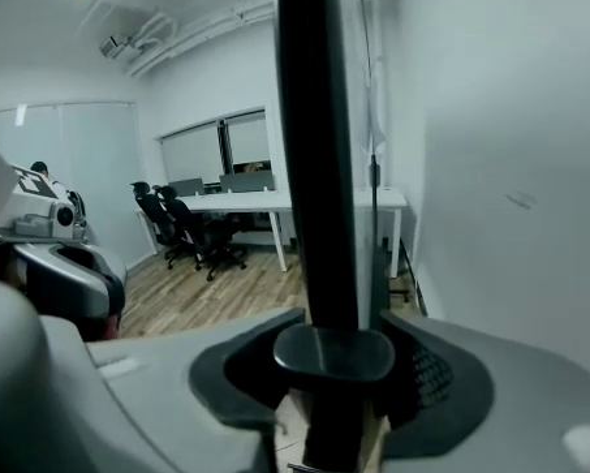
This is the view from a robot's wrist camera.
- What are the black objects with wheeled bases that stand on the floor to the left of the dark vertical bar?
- Black office chairs.
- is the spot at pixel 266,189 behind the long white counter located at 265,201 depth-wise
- Yes
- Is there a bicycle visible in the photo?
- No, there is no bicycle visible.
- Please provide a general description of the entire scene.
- The photo shows an office-like room with pale walls, wood-look flooring, and a long white desk accompanied by black office chairs beneath a window. In the foreground, grey gripper jaws with dark pads are positioned around a black object, with a dark vertical bar rising behind it. Grey and white equipment stands at the left, and a partly hidden person is visible behind it.
